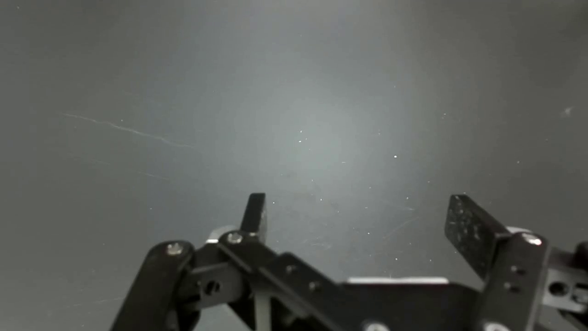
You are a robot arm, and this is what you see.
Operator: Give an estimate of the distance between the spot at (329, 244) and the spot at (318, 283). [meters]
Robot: About 0.389 meters apart.
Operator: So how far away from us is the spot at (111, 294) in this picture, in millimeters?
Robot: Estimated at 495 millimeters.
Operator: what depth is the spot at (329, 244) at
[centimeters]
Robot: 46.6 centimeters.
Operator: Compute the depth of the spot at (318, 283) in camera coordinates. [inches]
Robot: Approximately 3.4 inches.
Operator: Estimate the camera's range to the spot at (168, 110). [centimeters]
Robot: Roughly 41.9 centimeters from the viewpoint.
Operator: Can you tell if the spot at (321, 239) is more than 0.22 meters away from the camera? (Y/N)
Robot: Y
